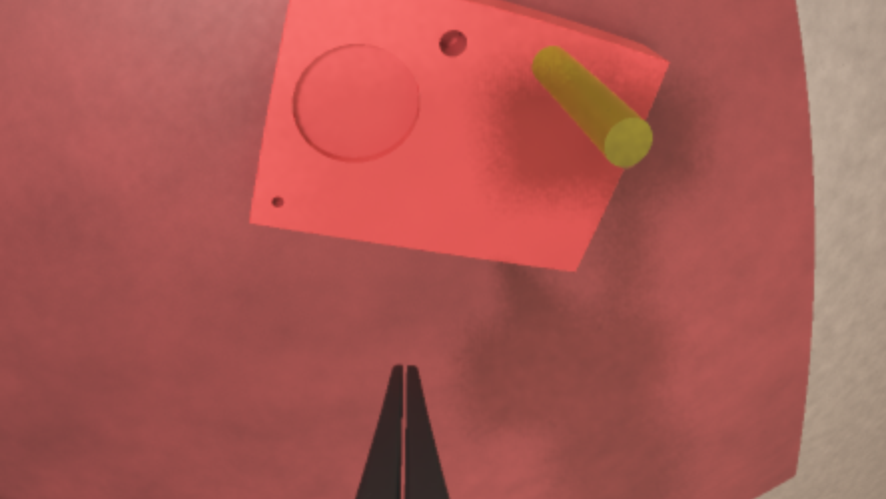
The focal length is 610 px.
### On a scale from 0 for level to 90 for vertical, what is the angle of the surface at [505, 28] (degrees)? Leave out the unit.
0

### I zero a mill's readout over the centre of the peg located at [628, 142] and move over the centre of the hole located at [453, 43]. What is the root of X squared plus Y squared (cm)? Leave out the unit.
3.4

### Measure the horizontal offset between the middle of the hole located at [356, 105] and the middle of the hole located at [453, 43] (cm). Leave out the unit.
3.7

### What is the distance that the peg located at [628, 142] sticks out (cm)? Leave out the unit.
5.9

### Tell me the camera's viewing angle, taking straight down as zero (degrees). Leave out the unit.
37

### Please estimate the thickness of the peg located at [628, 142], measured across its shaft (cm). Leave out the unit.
1.4

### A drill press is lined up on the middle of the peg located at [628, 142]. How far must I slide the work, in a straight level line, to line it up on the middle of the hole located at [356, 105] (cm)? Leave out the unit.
6.6

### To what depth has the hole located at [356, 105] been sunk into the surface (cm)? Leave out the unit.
0.4

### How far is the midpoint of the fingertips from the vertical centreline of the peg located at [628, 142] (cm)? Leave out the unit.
6.7

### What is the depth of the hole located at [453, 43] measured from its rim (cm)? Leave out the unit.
1.2

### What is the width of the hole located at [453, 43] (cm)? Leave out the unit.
0.9

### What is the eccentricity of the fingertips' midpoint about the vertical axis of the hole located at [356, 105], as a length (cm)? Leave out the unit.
1.6

